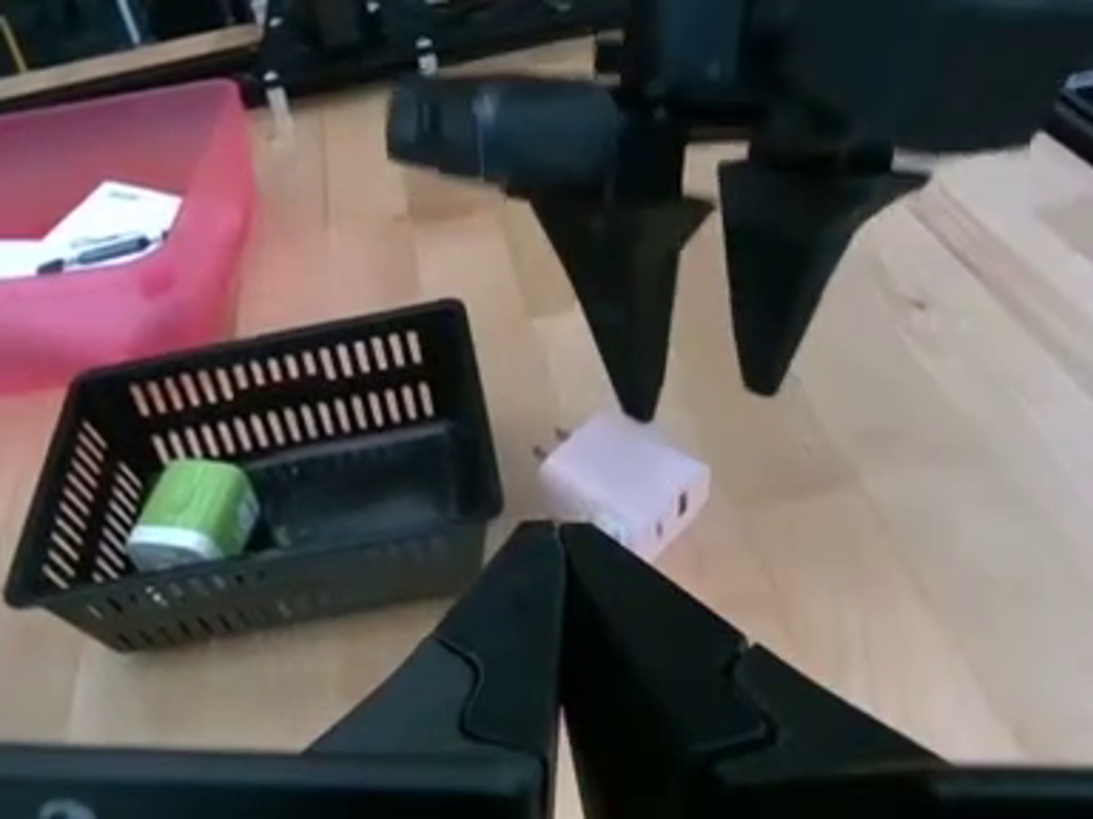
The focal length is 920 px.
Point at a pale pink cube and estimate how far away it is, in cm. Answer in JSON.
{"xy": [627, 482], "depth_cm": 30.6}
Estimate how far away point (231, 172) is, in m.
0.488
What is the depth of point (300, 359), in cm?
35.7
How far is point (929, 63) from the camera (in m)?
0.185
